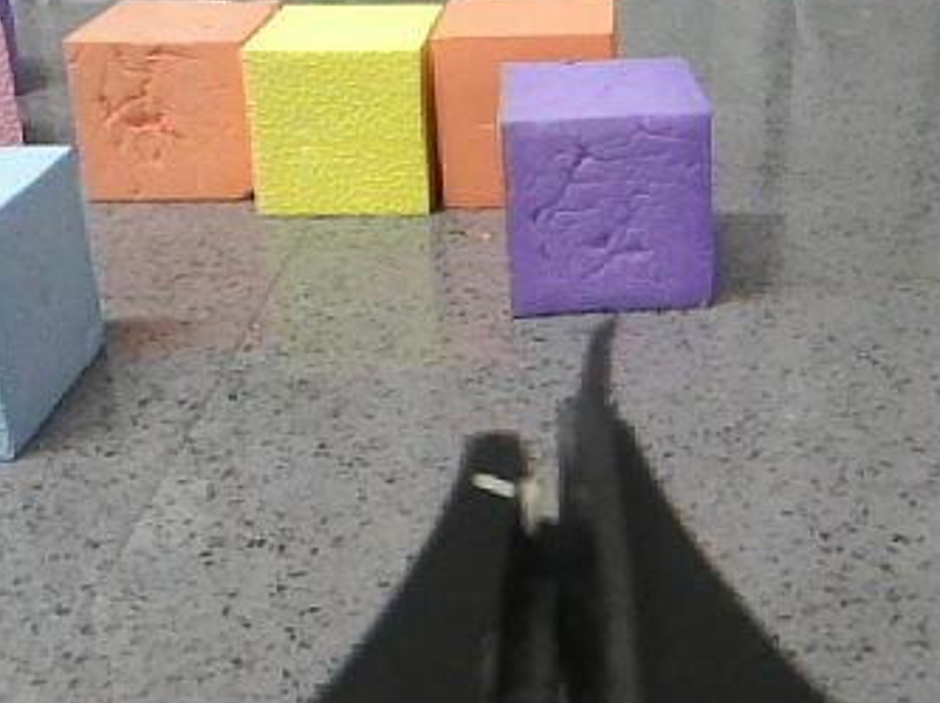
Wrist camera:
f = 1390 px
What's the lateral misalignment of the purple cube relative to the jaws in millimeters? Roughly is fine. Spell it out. seventeen millimetres to the right
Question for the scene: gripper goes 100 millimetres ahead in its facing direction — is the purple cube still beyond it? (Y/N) Y
